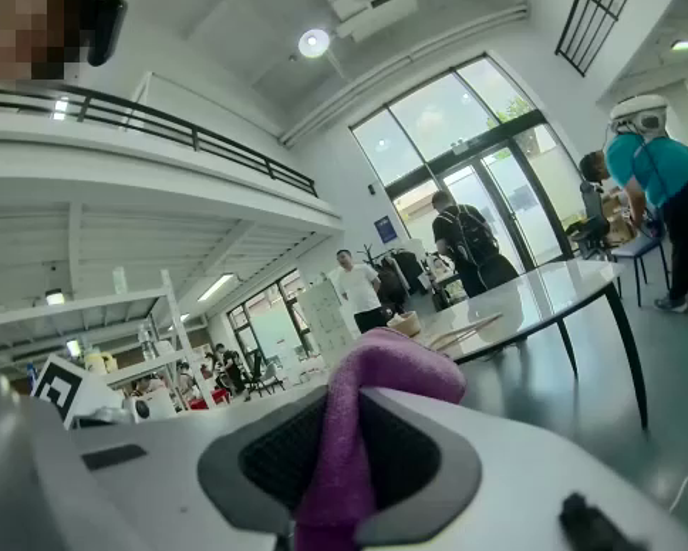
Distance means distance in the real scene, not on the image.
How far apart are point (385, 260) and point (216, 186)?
271.2cm

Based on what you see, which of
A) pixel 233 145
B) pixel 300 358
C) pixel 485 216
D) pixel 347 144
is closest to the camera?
pixel 233 145

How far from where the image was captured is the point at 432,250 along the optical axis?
383.5 cm

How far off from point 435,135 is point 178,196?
14.206ft

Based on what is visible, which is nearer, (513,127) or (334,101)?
(513,127)

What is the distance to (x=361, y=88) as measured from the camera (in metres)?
3.439

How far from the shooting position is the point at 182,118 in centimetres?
205.2

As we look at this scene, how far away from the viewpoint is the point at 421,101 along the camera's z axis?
3.641 meters

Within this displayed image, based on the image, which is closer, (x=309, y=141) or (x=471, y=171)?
(x=471, y=171)

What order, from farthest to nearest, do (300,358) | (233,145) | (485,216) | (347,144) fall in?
(300,358), (347,144), (485,216), (233,145)

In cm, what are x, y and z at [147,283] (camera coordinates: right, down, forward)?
(-329.1, 10.6, 285.1)

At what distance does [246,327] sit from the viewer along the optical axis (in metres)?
5.314

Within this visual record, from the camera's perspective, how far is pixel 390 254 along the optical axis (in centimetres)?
364.3

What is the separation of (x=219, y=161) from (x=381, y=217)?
2806 mm

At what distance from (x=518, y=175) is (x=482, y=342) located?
4150 mm

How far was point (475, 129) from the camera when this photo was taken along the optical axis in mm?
3246

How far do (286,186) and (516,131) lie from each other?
418.8 centimetres

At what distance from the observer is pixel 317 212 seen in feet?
11.824

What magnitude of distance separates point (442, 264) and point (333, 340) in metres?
2.368

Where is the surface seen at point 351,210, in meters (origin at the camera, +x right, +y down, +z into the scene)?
(0.153, -1.273, 4.126)

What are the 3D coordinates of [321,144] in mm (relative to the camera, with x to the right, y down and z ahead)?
(-482, -2892, 4305)

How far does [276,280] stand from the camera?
5.147 metres

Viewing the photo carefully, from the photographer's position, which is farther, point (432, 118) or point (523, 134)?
point (432, 118)
